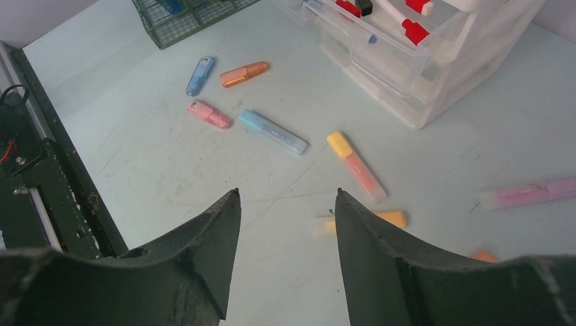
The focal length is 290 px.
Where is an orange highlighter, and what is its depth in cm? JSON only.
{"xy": [341, 146], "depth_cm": 41.2}
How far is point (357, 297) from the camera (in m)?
0.10
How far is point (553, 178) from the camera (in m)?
0.37
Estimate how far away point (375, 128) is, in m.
0.43
